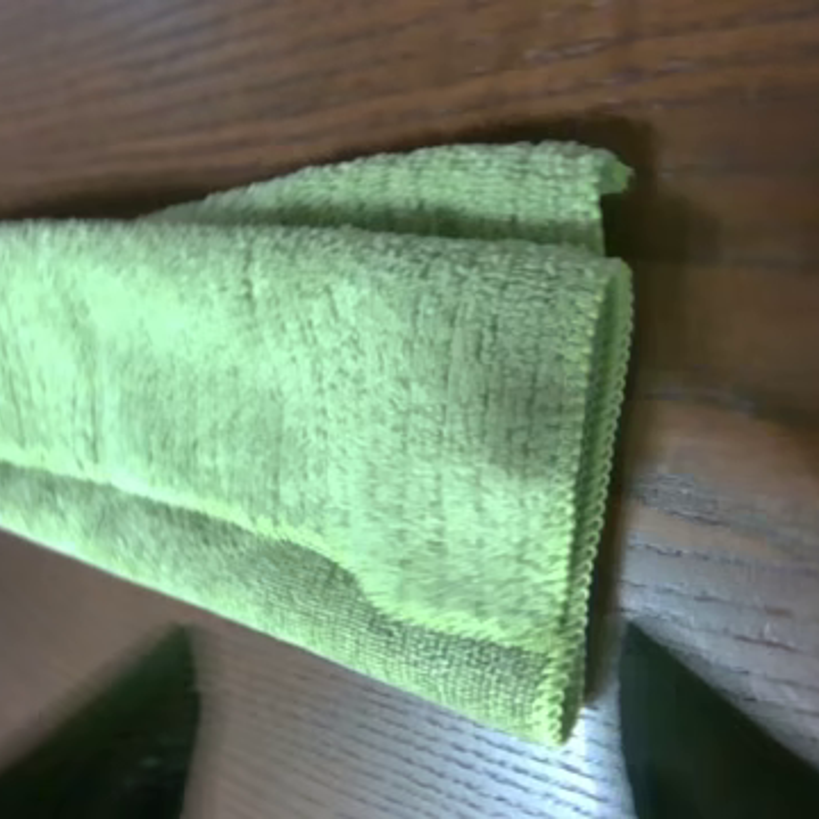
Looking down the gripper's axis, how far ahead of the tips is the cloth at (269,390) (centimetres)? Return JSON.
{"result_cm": 7.4}
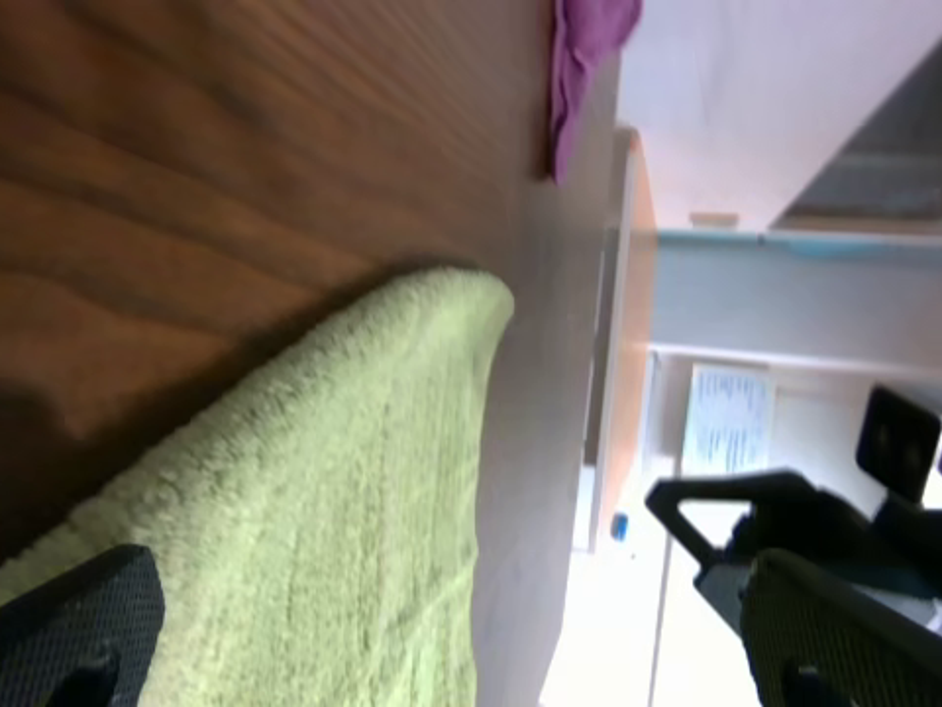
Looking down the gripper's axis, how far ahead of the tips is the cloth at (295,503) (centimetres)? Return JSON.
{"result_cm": 6.4}
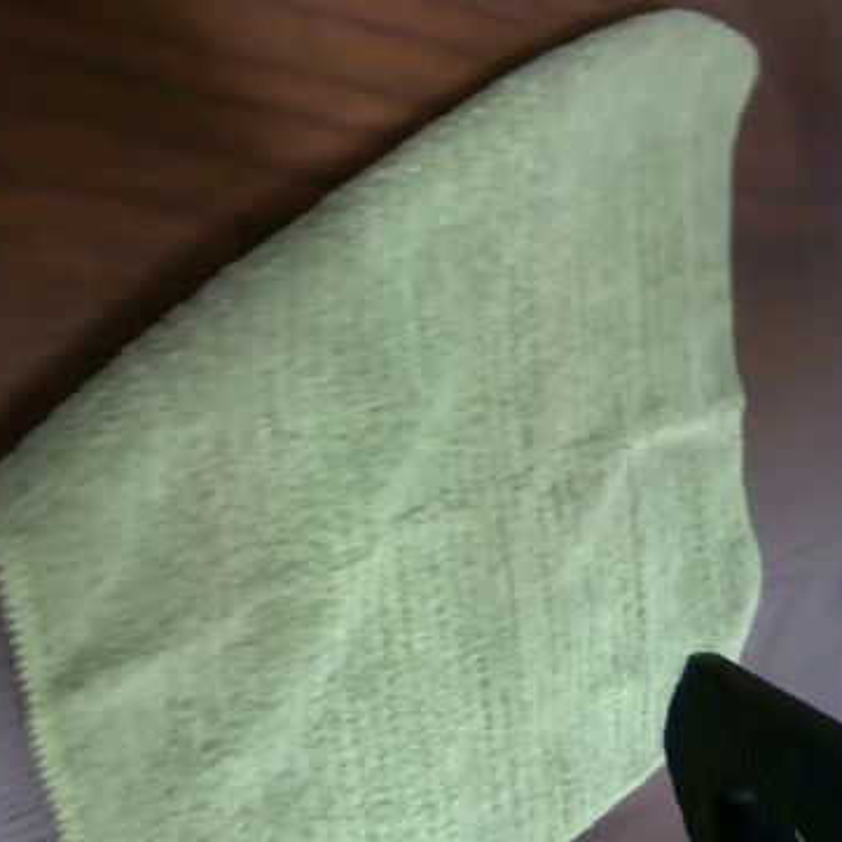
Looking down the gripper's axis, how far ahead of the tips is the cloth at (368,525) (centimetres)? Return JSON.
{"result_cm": 10.9}
